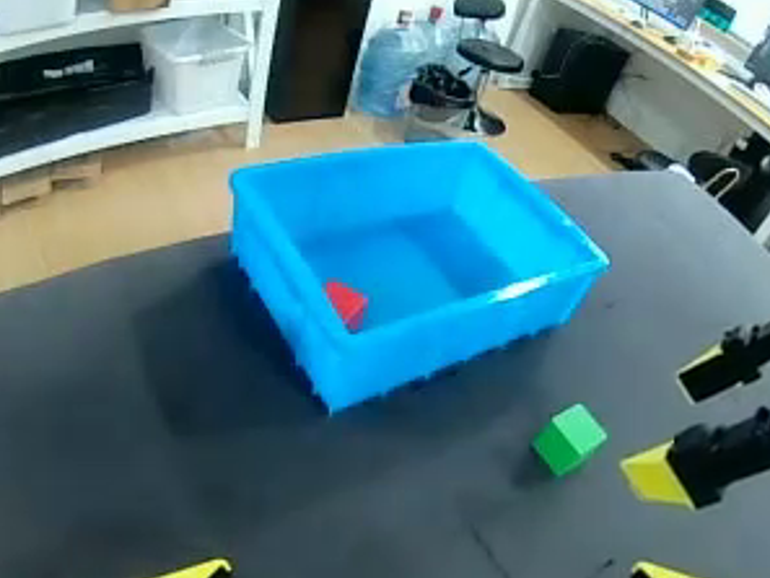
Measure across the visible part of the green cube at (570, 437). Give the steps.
Actual size ≈ 4.1 cm
Edges: (546, 462), (592, 416)
Size in pixels = sqrt((592 - 546)^2 + (462 - 416)^2) = 65 px
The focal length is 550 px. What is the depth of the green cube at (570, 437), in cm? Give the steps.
Depth = focal length * actual size / size in pixels = 550 * 4.1 / 65 = 34.7 cm
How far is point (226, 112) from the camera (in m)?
1.592
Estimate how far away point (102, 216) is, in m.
1.347
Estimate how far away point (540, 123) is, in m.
2.550
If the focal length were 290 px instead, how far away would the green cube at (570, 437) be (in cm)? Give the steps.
Depth = focal length * actual size / size in pixels = 290 * 4.1 / 65 = 18.3 cm
